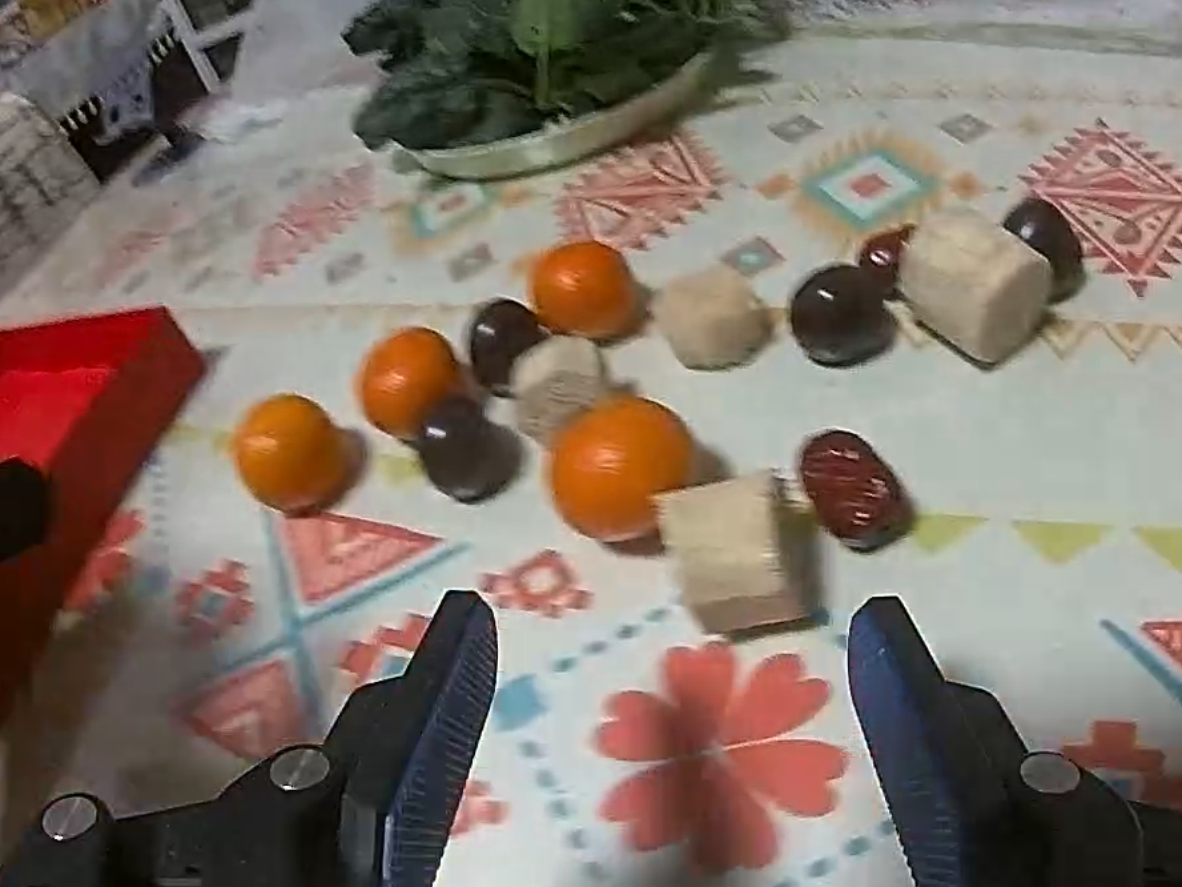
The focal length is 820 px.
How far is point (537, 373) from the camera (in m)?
0.214
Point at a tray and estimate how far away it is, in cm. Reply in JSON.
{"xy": [56, 360], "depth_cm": 34.8}
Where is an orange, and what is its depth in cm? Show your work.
Position in the image: (622, 469)
Opposite edges: (560, 516), (686, 425)
Apparent size = √((686 − 560)² + (516 − 425)²) = 155 px
True size ≈ 3.6 cm
Depth = focal length × true size / apparent size = 820 × 3.6 / 155 = 19.0 cm
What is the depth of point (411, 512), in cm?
22.7
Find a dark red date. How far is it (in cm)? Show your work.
Position in the image: (851, 489)
Opposite edges: (812, 509), (891, 470)
Apparent size = √((891 − 812)² + (509 − 470)²) = 88 px
True size ≈ 2.0 cm
Depth = focal length × true size / apparent size = 820 × 2.0 / 88 = 18.6 cm
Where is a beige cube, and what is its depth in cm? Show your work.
Position in the image: (742, 553)
Opposite edges: (715, 483), (749, 627)
Apparent size = √((749 − 715)² + (627 − 483)²) = 148 px
True size ≈ 3.1 cm
Depth = focal length × true size / apparent size = 820 × 3.1 / 148 = 17.2 cm
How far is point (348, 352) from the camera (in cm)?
29.2
